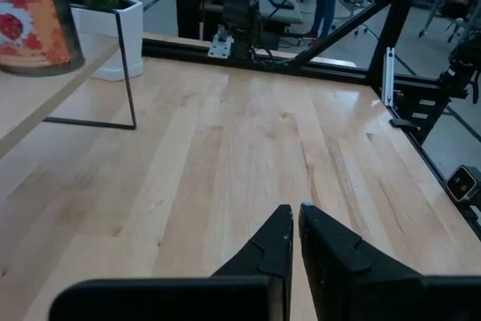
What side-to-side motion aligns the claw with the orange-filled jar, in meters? 0.222 m left
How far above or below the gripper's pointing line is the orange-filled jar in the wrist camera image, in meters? 0.079 m up
